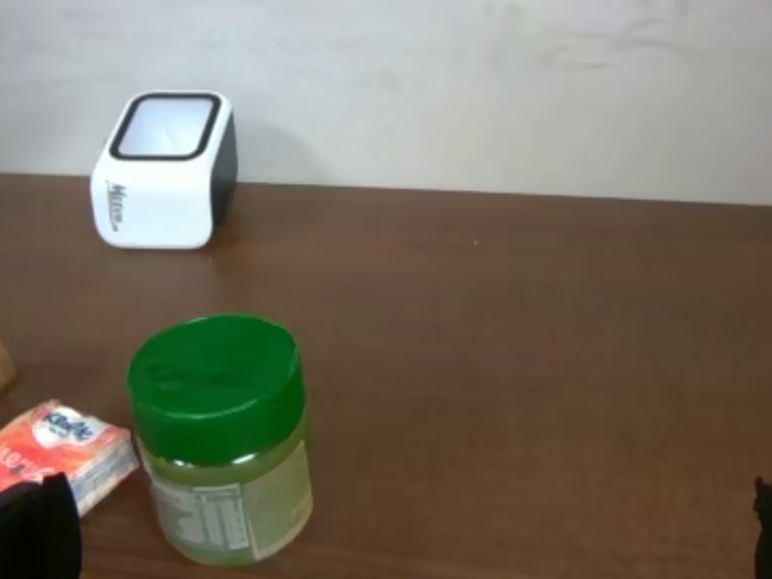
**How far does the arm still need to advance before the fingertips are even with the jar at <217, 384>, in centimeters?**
~14 cm

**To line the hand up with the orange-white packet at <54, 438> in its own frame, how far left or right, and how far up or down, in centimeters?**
left: 16 cm / down: 13 cm

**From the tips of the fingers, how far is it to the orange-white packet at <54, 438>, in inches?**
~11 in

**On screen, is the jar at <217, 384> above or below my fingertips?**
above

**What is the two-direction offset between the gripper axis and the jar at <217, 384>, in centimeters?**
left: 7 cm / down: 7 cm

